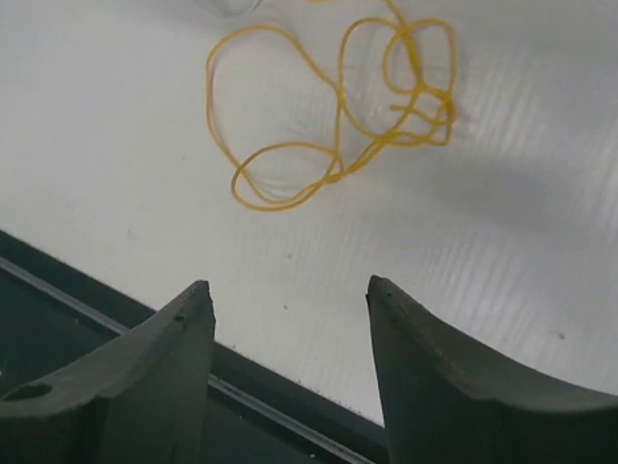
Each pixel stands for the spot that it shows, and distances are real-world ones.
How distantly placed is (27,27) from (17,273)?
179 mm

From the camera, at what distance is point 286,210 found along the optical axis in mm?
271

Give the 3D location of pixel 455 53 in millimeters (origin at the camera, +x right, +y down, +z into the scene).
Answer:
(63, -77, 221)

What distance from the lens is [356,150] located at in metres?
0.249

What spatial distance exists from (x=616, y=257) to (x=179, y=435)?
18.7 cm

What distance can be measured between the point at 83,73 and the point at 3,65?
0.264 feet

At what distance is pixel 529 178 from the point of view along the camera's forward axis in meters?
0.218

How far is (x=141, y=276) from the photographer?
1.073 feet

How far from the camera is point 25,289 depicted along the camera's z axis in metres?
0.382

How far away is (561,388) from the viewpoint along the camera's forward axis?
7.3 cm

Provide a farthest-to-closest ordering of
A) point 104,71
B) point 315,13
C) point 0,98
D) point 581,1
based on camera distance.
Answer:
point 0,98
point 104,71
point 315,13
point 581,1

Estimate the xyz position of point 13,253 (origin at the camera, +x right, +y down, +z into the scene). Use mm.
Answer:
(-225, 17, 384)

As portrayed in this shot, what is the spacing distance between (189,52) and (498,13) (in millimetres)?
160

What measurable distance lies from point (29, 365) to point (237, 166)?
25.2 centimetres

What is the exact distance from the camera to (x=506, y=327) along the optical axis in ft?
0.763

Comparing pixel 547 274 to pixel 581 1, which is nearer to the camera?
pixel 581 1

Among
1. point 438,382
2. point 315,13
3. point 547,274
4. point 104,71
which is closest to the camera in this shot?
point 438,382

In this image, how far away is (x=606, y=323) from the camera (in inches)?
8.45

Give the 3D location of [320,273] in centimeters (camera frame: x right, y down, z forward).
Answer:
(0.6, 2.2, 26.9)

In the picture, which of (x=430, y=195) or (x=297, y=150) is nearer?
(x=430, y=195)

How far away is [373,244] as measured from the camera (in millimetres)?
253

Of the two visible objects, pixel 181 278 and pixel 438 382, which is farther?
pixel 181 278

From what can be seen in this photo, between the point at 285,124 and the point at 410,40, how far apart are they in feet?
0.240
